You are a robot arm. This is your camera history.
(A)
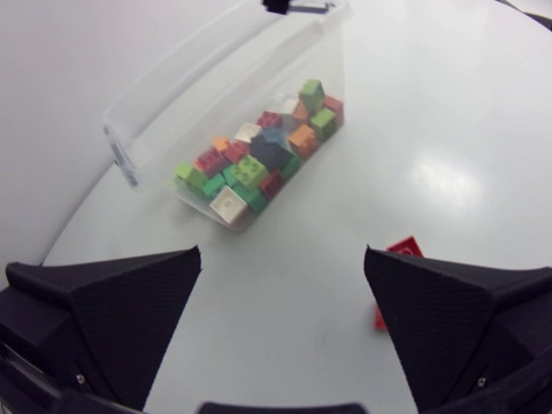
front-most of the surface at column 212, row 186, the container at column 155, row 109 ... the surface at column 212, row 186
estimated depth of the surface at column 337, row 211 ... 30.2 centimeters
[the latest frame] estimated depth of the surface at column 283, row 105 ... 24.4 centimeters
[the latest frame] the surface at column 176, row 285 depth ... 8.6 centimeters
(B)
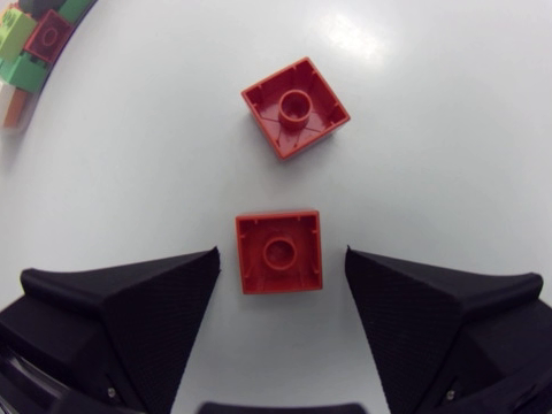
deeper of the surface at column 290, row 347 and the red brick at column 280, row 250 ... the surface at column 290, row 347
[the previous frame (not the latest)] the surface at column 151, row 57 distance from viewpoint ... 46.4 centimeters
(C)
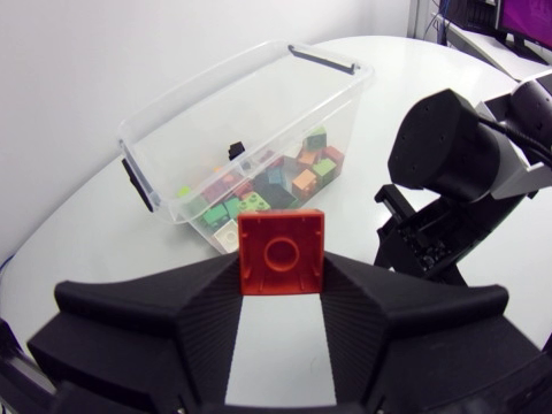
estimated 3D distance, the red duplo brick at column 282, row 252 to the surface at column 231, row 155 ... 31.1 centimeters
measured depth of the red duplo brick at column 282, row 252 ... 9.7 centimeters
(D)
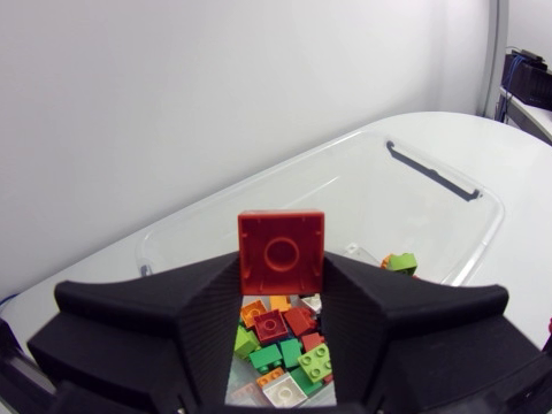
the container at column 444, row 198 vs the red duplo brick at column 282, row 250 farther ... the container
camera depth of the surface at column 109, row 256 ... 42.2 centimeters
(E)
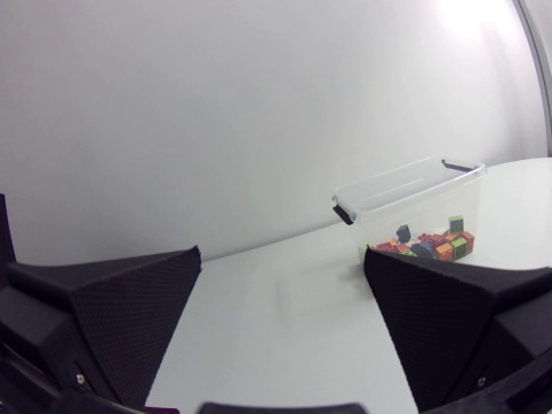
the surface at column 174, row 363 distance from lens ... 39.9 centimeters
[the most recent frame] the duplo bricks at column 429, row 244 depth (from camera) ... 40.4 centimeters
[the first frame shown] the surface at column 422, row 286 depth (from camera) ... 6.5 centimeters
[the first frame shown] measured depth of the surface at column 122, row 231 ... 41.0 centimeters
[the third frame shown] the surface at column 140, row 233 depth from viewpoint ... 38.9 centimeters
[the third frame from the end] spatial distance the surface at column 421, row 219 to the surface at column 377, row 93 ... 42.7 centimeters
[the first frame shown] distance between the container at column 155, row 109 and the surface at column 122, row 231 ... 23.6 centimeters
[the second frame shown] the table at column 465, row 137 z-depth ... 11.5 centimeters
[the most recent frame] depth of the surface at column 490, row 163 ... 80.2 centimeters
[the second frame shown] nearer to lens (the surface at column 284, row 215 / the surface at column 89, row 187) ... the surface at column 284, row 215
